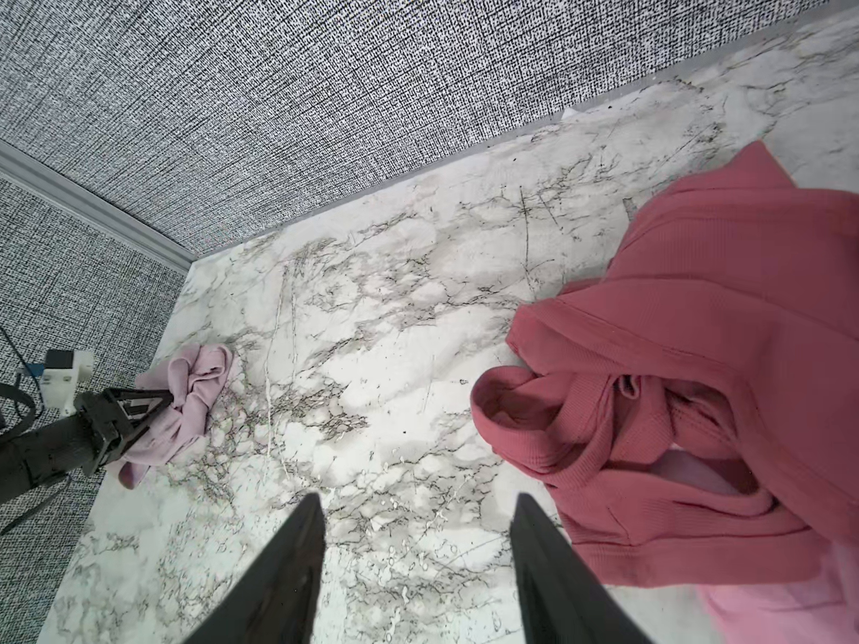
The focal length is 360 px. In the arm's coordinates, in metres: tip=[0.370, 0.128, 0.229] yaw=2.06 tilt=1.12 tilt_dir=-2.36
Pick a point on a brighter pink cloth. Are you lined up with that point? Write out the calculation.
Brighter pink cloth: pixel (811, 613)
Going straight down, the gripper lands at: (572, 538)
Error right in the image ≈ 0.101 m
Error up in the image ≈ -0.030 m
Image right, in the arm's axes = (cos(yaw), sin(yaw)) = (cos(2.06), sin(2.06)) = (-0.470, 0.883)
Image up, in the arm's axes = (-sin(yaw), cos(yaw)) = (-0.883, -0.470)
Move = error right × image right + error up × image up = 0.101 × (-0.470, 0.883) + (-0.030) × (-0.883, -0.470) = (-0.021, 0.103) m
New position = tip + move = (0.370, 0.128) + (-0.021, 0.103) = (0.349, 0.231) m
Length of the move = √((-0.021)² + 0.103²) = 0.105 m
Lined up (within 0.02 m)? 0.105 ≥ 0.02, so no
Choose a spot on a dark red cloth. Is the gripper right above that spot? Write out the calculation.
Dark red cloth: pixel (728, 334)
Going straight down, the gripper lands at: (572, 538)
Error right in the image ≈ 0.109 m
Error up in the image ≈ 0.077 m
Image right, in the arm's axes = (cos(yaw), sin(yaw)) = (cos(2.06), sin(2.06)) = (-0.470, 0.883)
Image up, in the arm's axes = (-sin(yaw), cos(yaw)) = (-0.883, -0.470)
Move = error right × image right + error up × image up = 0.109 × (-0.470, 0.883) + 0.077 × (-0.883, -0.470) = (-0.119, 0.060) m
New position = tip + move = (0.370, 0.128) + (-0.119, 0.060) = (0.251, 0.188) m
Length of the move = √((-0.119)² + 0.060²) = 0.133 m
Lined up (within 0.02 m)? 0.133 ≥ 0.02, so no
